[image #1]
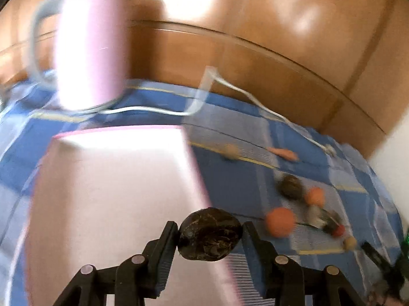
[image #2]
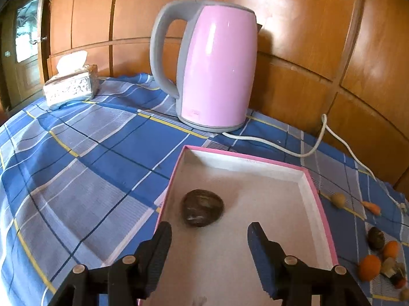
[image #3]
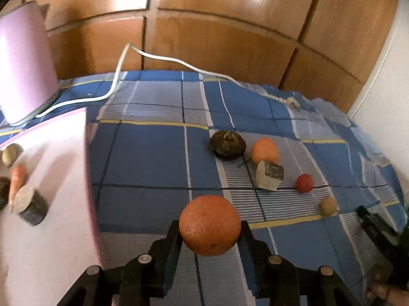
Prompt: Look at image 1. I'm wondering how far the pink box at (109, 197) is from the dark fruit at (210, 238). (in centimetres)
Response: 13.8 centimeters.

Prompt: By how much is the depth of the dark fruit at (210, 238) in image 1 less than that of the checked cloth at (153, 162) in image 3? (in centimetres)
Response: 9.7 centimeters.

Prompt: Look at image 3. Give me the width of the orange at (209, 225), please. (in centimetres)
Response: 3.6 centimeters.

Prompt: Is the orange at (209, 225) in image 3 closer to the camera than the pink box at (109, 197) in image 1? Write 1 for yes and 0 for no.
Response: 1

